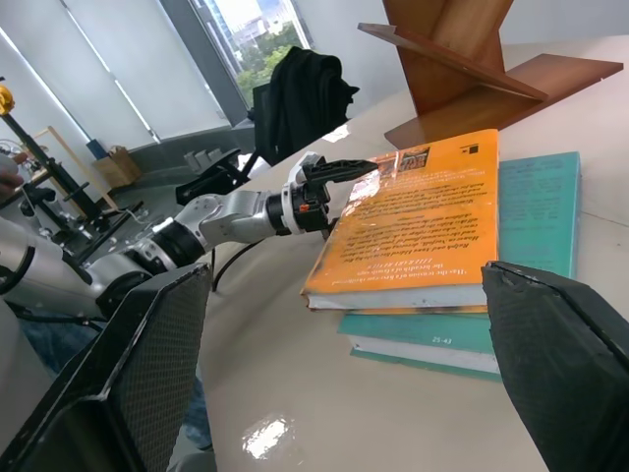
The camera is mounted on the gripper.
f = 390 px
The spot at 579,306 lies at roughly 68mm from the camera.
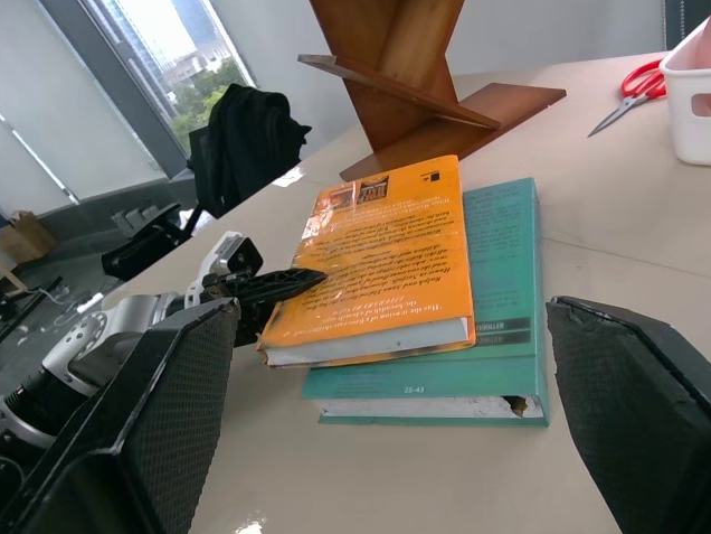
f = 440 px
The spot at 354,244 lies at roughly 368mm from the camera.
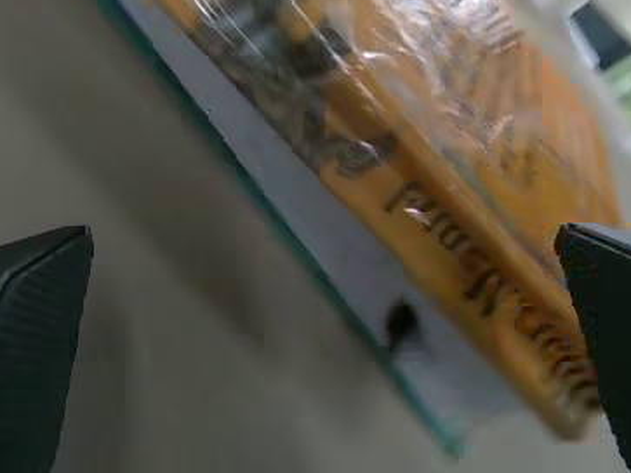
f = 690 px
The spot at 218,392 lies at roughly 127mm from the camera.
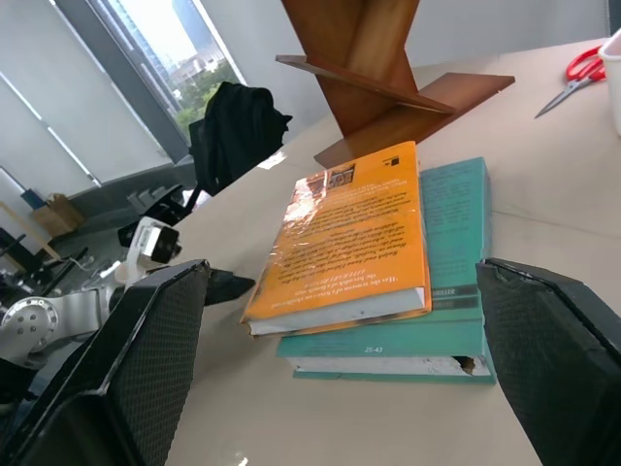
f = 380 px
The spot at 330,320 lies at roughly 292mm from the camera.
